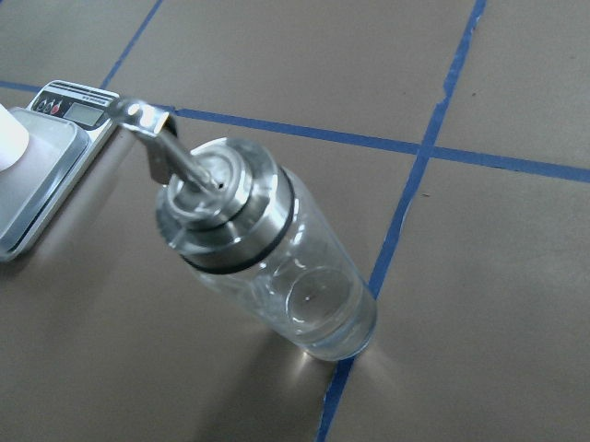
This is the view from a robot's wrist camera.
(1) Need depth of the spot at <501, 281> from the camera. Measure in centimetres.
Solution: 26.7 centimetres.
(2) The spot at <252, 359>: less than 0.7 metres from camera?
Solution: Yes.
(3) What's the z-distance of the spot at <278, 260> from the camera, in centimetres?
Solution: 17.0 centimetres.
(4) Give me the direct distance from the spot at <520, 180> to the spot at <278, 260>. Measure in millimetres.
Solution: 206 millimetres.
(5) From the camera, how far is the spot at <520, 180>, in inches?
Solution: 11.5 inches.
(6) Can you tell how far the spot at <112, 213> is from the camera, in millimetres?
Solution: 406 millimetres.
